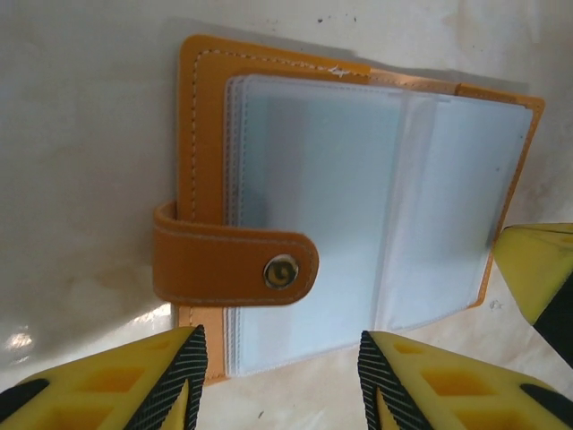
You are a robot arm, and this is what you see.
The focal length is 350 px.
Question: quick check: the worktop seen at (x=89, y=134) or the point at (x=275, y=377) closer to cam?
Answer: the worktop seen at (x=89, y=134)

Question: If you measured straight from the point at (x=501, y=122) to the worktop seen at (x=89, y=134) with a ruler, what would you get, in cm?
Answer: roughly 14.7 centimetres

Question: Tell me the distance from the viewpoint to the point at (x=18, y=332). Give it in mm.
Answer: roughly 88 millimetres

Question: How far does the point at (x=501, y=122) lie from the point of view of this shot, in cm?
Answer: roughly 14.0 centimetres

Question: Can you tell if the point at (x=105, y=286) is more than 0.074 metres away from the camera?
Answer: yes

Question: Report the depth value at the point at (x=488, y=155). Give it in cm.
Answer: roughly 14.1 centimetres

